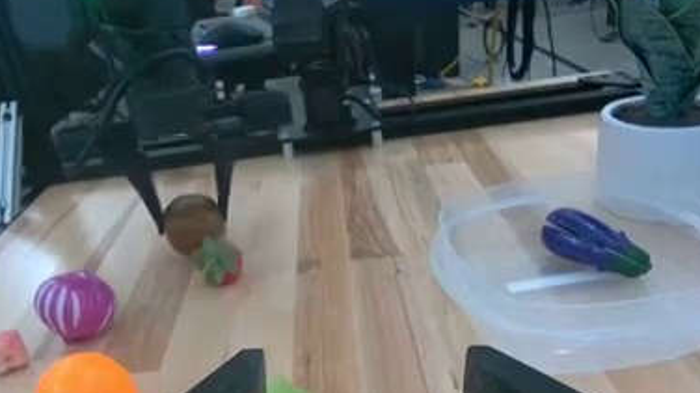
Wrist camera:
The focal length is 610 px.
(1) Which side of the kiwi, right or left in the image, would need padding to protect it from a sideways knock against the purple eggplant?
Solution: Right
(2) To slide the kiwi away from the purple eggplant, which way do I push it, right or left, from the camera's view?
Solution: Left
